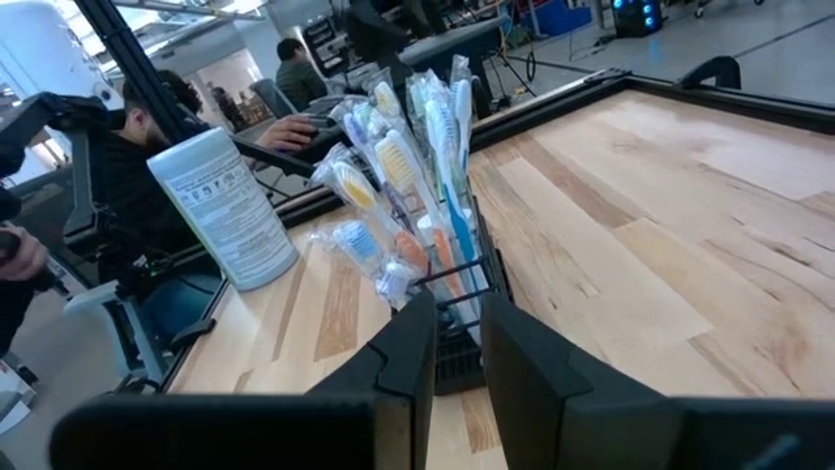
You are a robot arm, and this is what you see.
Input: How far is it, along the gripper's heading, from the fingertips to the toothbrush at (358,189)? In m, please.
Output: 0.129 meters.
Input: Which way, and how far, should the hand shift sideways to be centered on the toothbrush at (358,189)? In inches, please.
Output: From here, 1.7 inches left.
